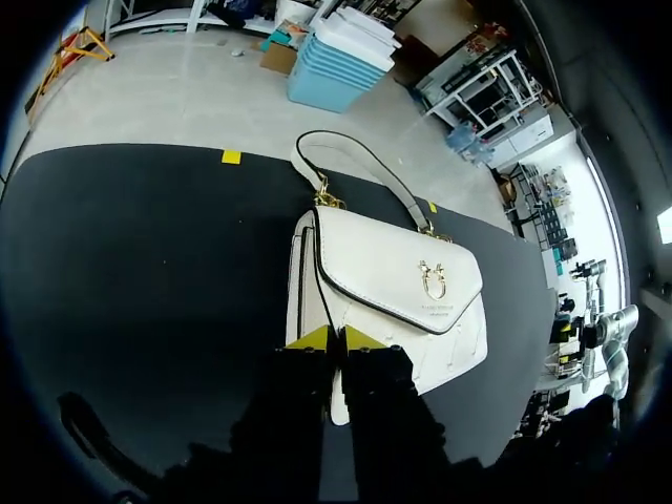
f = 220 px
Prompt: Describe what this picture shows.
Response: A gripper with yellow-tipped fingers is in front of a white handbag with gold-coloured hardware lying on a dark table, with a cluttered workspace in the background.

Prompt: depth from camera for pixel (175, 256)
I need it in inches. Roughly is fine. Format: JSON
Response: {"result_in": 5}

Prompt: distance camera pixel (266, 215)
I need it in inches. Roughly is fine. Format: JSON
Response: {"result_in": 7}

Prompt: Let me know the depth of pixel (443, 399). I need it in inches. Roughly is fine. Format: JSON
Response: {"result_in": 9}

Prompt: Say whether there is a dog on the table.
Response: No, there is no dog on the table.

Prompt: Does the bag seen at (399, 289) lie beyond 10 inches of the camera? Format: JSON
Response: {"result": false}

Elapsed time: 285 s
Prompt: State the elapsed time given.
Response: 285 s

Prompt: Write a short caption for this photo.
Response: White handbag on a dark table

